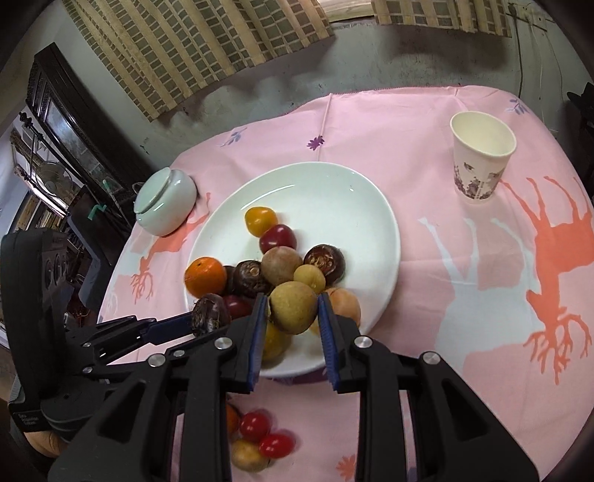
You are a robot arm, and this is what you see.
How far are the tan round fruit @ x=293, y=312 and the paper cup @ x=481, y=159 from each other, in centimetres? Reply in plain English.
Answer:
The tan round fruit @ x=293, y=312 and the paper cup @ x=481, y=159 are 20 centimetres apart.
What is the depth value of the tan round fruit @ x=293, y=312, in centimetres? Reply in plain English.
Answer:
In camera coordinates, the tan round fruit @ x=293, y=312 has a depth of 11 centimetres.
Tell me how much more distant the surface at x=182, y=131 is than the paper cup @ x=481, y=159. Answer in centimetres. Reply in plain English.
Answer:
In this image, the surface at x=182, y=131 is behind the paper cup @ x=481, y=159 by roughly 87 centimetres.
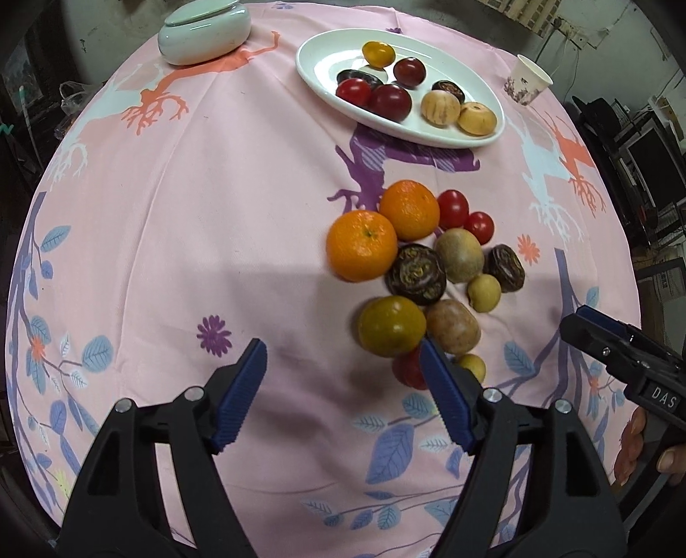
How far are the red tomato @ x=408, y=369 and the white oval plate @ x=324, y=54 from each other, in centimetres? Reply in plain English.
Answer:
The red tomato @ x=408, y=369 and the white oval plate @ x=324, y=54 are 35 centimetres apart.
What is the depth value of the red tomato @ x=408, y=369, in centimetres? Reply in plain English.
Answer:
In camera coordinates, the red tomato @ x=408, y=369 has a depth of 16 centimetres.
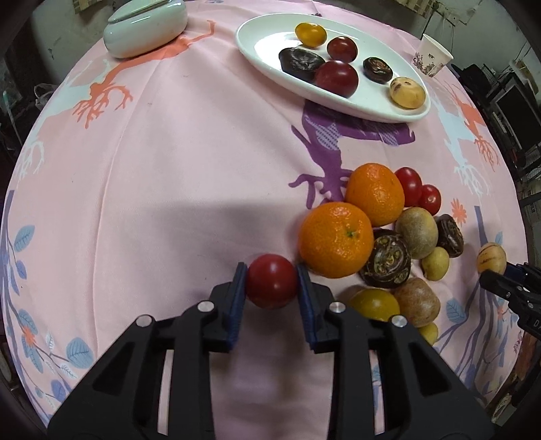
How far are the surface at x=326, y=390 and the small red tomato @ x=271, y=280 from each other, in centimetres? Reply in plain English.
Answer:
The surface at x=326, y=390 and the small red tomato @ x=271, y=280 are 10 centimetres apart.
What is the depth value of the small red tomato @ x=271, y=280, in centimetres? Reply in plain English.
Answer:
In camera coordinates, the small red tomato @ x=271, y=280 has a depth of 11 centimetres.
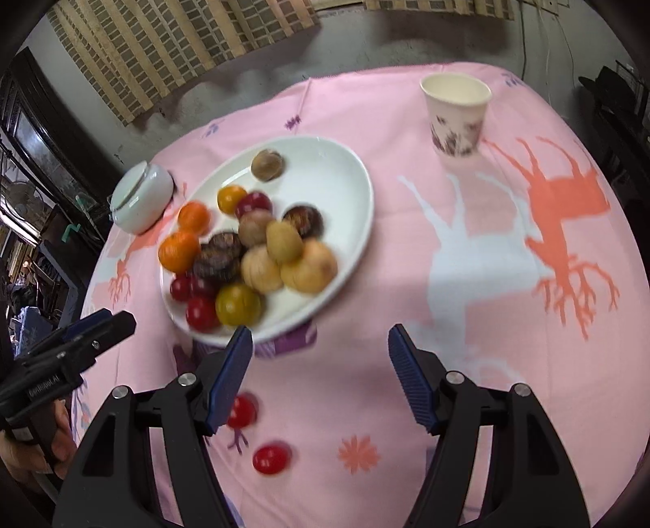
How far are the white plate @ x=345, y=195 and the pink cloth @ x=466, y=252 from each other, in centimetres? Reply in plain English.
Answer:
The white plate @ x=345, y=195 and the pink cloth @ x=466, y=252 are 13 centimetres apart.
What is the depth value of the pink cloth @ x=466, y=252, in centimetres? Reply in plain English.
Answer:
In camera coordinates, the pink cloth @ x=466, y=252 has a depth of 18 centimetres.
